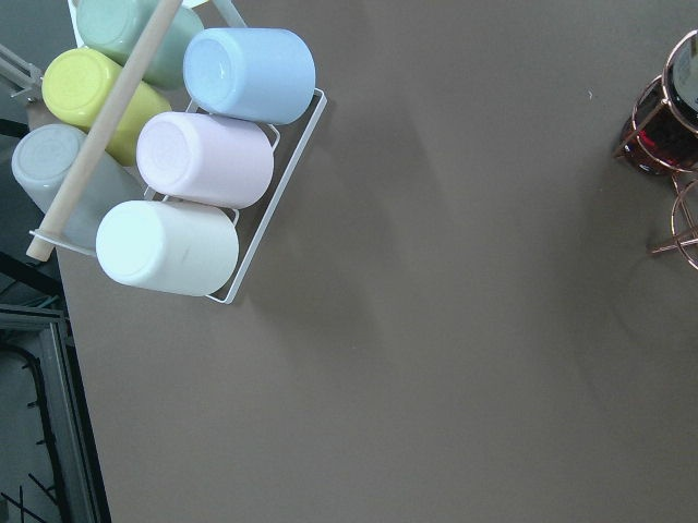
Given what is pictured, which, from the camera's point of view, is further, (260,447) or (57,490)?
(57,490)

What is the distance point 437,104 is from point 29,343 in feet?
4.384

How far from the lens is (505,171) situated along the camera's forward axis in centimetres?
46.2

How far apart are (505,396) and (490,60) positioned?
311mm

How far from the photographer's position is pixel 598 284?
431 millimetres

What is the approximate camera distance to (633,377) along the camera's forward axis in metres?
0.413

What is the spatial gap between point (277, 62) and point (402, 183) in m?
0.164

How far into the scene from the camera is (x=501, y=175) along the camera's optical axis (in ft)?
1.515

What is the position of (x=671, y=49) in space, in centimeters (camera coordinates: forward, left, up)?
(45.4, -28.9, 19.4)

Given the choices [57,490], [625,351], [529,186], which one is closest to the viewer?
[625,351]

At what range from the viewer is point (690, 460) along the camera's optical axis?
39.5 cm

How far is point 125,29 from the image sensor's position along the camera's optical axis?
1.233 feet

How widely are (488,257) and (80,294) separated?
0.407 metres

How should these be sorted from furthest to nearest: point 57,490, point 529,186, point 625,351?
point 57,490, point 529,186, point 625,351

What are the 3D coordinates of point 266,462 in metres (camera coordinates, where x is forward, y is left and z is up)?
(0.457, 0.075, -0.178)

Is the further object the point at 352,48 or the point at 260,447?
the point at 352,48

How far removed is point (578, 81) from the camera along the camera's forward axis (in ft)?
1.522

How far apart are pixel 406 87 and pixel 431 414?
30.8cm

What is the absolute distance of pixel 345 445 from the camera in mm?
446

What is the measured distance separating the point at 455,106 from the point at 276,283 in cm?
24.0

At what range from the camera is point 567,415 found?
0.417 meters

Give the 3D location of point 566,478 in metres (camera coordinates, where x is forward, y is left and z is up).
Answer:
(0.409, -0.175, -0.173)

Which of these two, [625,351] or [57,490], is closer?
[625,351]
